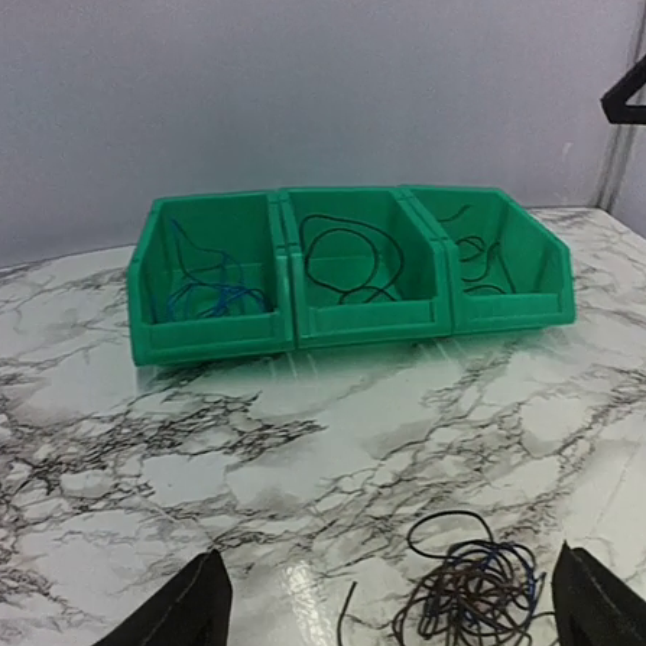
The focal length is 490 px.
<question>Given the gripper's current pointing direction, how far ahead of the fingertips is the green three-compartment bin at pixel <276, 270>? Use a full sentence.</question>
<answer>Depth-wise, along the approach, the green three-compartment bin at pixel <276, 270> lies in front of the fingers by 26.5cm.</answer>
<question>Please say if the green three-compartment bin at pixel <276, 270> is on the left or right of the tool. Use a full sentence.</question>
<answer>To line up with the green three-compartment bin at pixel <276, 270>, the gripper must shift left.</answer>
